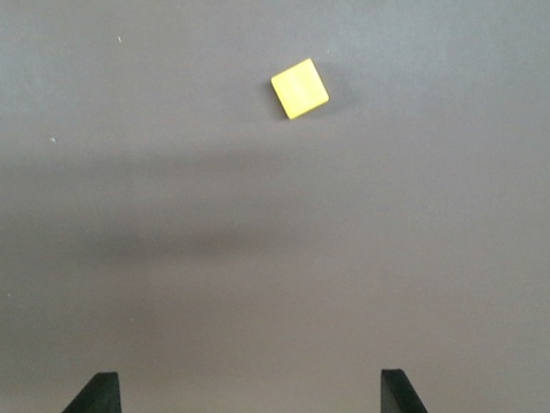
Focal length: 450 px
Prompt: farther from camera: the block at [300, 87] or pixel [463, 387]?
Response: The farther one is pixel [463, 387].

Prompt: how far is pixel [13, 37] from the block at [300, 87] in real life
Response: Somewhere around 0.353 metres.

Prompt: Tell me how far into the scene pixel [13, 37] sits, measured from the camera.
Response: It's roughly 0.538 metres from the lens.

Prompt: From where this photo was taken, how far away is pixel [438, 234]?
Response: Roughly 0.571 metres.

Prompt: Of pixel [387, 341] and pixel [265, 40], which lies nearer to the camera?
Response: Closer: pixel [265, 40]

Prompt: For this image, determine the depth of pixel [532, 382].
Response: About 0.620 metres.

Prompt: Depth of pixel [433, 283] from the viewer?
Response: Roughly 0.589 metres from the viewpoint.

